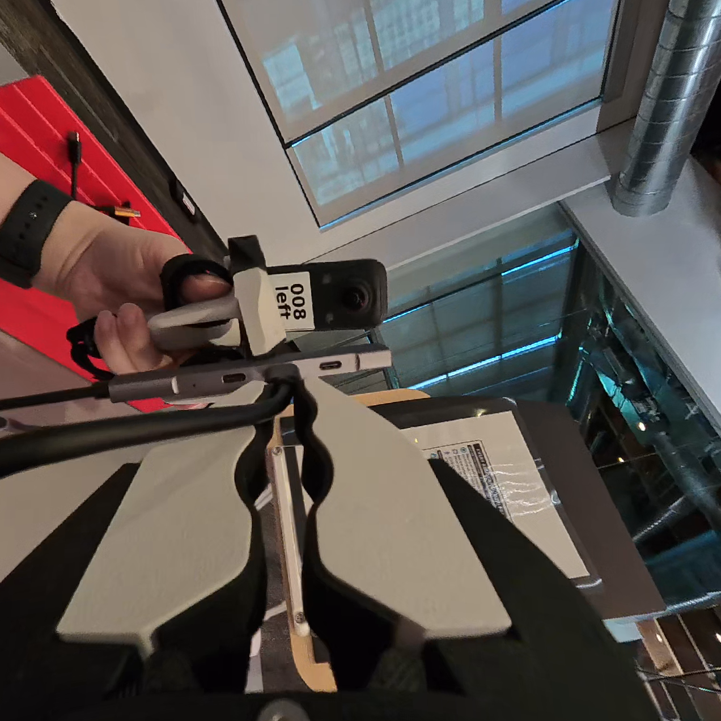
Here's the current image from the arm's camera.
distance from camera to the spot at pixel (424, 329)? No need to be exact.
5.2 m.

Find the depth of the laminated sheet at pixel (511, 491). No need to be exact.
0.6 m.

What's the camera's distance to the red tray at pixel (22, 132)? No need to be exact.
0.4 m.

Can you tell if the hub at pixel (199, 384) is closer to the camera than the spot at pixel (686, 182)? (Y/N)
Y.

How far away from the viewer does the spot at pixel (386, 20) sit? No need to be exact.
2.8 m.

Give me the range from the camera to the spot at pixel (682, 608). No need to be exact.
4.7 m.

